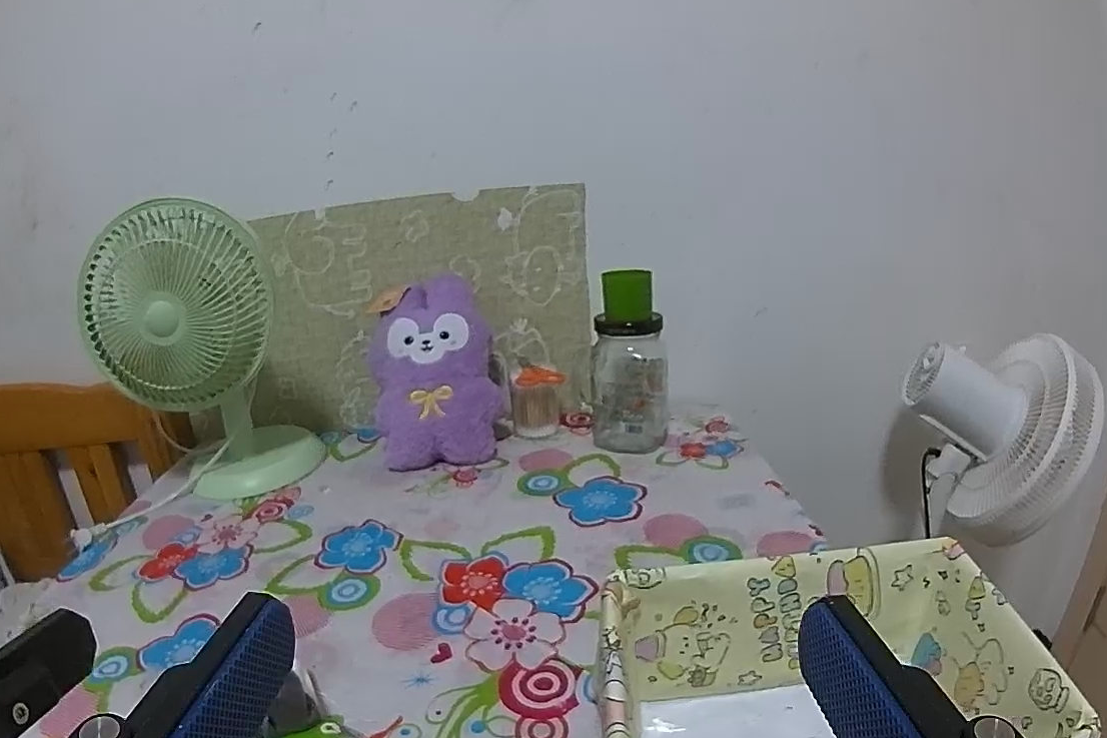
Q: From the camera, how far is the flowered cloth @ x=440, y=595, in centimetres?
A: Somewhere near 44 centimetres.
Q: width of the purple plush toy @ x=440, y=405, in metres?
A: 0.13 metres
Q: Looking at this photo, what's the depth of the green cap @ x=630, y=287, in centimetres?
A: I'd estimate 60 centimetres.
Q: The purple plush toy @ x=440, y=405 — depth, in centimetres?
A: Maybe 64 centimetres.
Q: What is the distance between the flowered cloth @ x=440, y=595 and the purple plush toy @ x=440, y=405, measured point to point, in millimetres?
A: Around 246 millimetres.
